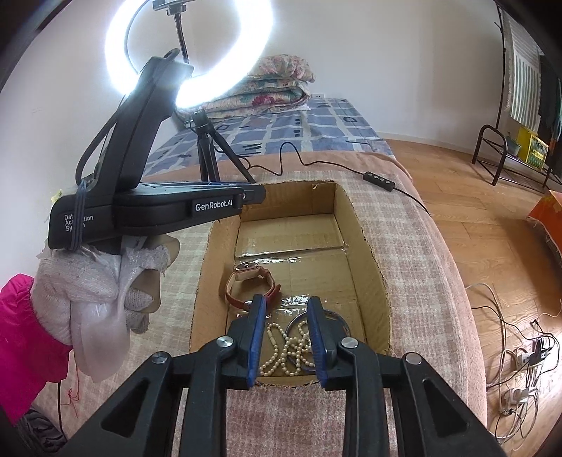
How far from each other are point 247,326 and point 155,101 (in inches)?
4.67

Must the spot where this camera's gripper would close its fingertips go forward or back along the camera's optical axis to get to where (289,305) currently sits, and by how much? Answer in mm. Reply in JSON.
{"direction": "forward", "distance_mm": 113}

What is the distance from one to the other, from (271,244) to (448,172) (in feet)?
4.51

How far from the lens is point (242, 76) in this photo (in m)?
0.24

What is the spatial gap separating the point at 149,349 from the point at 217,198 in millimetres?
235

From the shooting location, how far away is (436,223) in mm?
748

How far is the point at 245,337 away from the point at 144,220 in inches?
2.65

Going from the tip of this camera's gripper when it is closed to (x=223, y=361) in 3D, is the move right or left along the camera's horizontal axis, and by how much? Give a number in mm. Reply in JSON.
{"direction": "left", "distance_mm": 23}

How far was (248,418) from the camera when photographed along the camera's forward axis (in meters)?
0.16

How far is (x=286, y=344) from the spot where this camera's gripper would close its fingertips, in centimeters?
10.0

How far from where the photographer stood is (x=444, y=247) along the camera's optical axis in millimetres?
291

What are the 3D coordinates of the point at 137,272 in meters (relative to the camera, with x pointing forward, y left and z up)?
(0.100, 0.081, -0.016)

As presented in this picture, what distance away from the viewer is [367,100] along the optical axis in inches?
48.04

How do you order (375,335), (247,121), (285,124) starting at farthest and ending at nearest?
(247,121)
(285,124)
(375,335)

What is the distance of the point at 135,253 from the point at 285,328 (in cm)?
17.1

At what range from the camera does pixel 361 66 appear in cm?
103.1

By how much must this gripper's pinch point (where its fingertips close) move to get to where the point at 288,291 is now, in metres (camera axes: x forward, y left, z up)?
(0.125, -0.006, -0.020)

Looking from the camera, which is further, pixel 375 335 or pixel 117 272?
pixel 375 335

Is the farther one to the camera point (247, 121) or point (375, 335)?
point (247, 121)

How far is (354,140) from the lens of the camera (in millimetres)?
615

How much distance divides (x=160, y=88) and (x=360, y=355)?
0.495 ft

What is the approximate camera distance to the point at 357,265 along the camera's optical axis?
0.24 metres

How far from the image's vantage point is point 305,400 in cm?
17.1

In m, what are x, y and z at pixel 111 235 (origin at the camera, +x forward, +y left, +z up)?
(0.080, 0.083, 0.005)

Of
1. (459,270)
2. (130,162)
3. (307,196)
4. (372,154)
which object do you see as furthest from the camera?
(459,270)

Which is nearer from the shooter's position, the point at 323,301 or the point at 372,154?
the point at 323,301

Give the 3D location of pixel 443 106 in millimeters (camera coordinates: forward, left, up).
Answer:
(1065, -1245, 1071)
